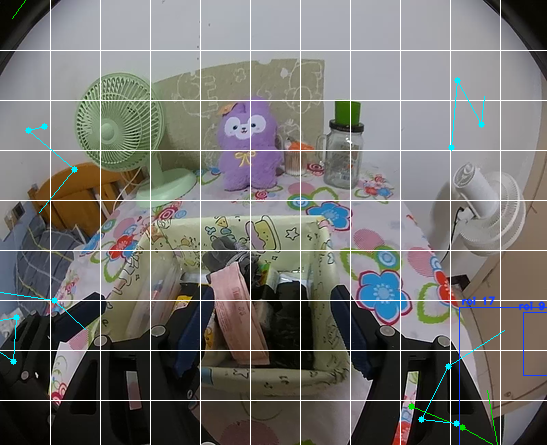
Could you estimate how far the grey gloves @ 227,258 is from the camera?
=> about 192 mm
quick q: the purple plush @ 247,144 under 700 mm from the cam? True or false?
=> true
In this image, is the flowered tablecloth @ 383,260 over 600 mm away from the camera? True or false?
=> false
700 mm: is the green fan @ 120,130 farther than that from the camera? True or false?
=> false
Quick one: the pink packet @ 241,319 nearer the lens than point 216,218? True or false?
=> true
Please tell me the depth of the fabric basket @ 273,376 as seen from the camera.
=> about 101 mm
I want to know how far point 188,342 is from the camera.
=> about 75 mm
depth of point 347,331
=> about 85 mm
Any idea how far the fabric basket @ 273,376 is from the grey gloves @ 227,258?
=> about 116 mm
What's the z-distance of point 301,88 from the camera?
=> about 412 mm
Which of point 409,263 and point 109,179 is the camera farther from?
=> point 109,179
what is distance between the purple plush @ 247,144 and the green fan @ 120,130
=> about 262 mm
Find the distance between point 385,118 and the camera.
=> about 436 mm
